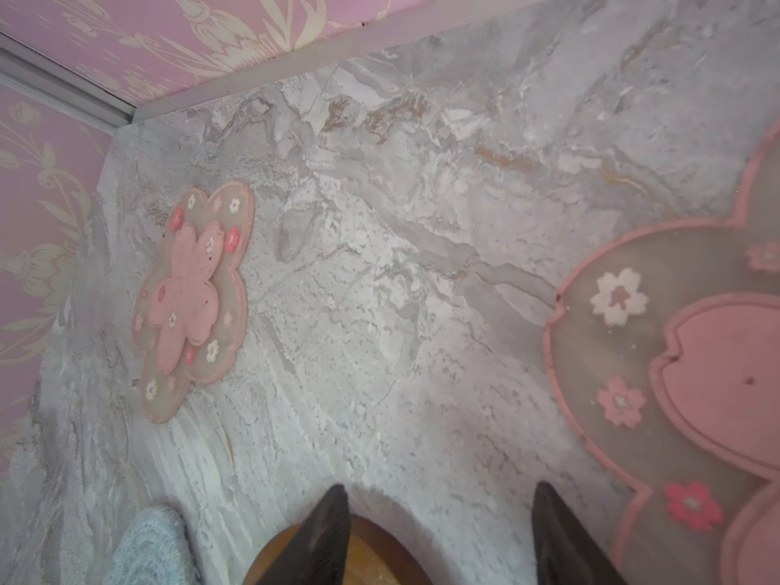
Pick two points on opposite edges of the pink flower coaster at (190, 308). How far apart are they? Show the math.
Physical size ≈ 13.8 cm
Edge pixels: (184, 397), (198, 189)
Size in the image = √((198 - 184)² + (397 - 189)²) = 208 px
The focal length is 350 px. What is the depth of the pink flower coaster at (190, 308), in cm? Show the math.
Depth = focal length · physical size / size in the image = 350 · 13.8 / 208 = 23.2 cm
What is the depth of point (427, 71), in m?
0.16
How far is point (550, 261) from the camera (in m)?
0.11
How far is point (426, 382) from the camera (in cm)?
12.7
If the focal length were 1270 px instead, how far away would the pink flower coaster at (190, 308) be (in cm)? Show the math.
Depth = focal length · physical size / size in the image = 1270 · 13.8 / 208 = 84.3 cm
